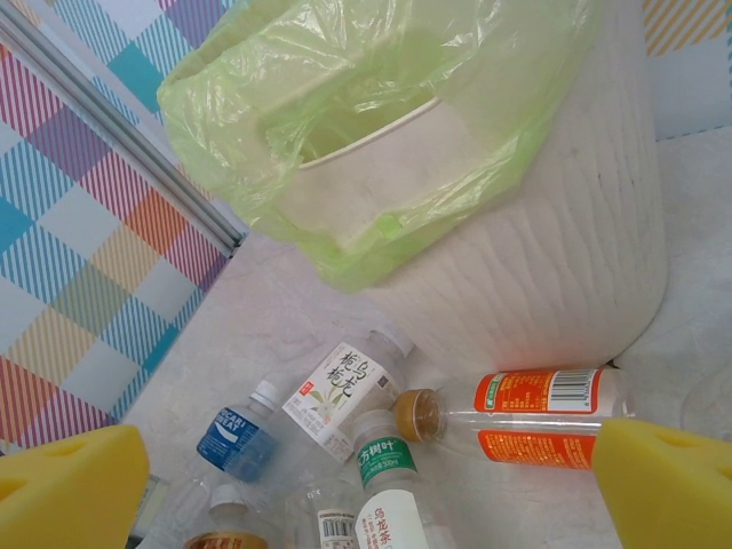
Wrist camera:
camera range to the orange-labelled bottle at 538,412: 264 mm.
distance from camera to the spot at pixel 252,204: 199 mm.
lens-to-white-labelled bottle at 343,383 distance: 382 mm.
the blue-labelled bottle at 235,435 depth estimate: 405 mm.
the spot at pixel 717,371 camera range: 281 mm.
camera depth of the spot at pixel 389,271: 237 mm.
